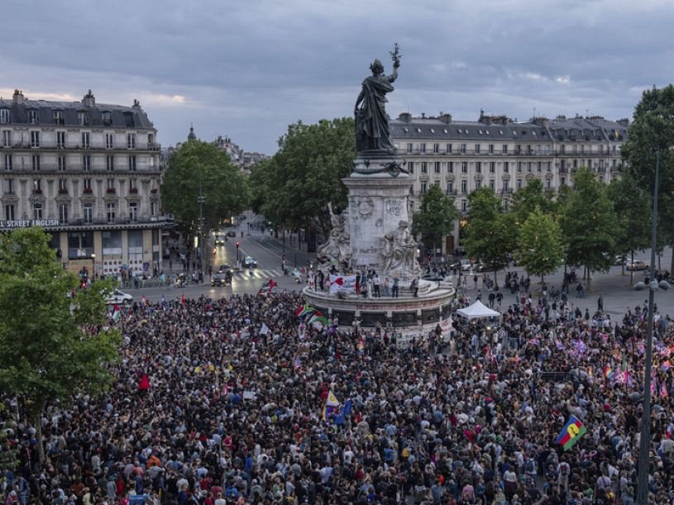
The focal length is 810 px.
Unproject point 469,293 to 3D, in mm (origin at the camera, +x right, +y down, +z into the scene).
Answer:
(10237, 3198, 62220)

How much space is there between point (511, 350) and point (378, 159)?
619 inches

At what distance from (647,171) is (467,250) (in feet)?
53.1

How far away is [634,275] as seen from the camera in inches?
2859

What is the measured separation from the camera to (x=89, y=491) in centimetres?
2134

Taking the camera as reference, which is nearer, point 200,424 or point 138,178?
point 200,424

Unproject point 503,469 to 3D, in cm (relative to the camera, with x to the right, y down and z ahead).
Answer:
(454, 593, 2194)

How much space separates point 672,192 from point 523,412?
44.6 m

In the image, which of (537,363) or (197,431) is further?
(537,363)

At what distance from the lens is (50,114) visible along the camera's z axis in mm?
73979

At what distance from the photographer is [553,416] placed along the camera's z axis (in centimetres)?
2545

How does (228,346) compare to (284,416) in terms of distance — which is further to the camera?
(228,346)

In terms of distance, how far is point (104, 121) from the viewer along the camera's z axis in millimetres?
75969

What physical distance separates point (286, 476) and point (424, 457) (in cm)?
405

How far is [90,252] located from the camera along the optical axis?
7509cm

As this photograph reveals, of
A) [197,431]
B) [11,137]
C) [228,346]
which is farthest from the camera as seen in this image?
[11,137]

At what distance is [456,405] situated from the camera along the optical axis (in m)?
27.2

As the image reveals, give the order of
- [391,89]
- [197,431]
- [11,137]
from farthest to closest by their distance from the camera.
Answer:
1. [11,137]
2. [391,89]
3. [197,431]

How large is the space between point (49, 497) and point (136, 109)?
62.8 metres

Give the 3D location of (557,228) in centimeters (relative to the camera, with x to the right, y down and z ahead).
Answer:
(1737, -189, 6315)

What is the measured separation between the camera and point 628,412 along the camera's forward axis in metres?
25.7

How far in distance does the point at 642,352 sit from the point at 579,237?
27.8m

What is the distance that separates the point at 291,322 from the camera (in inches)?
1816
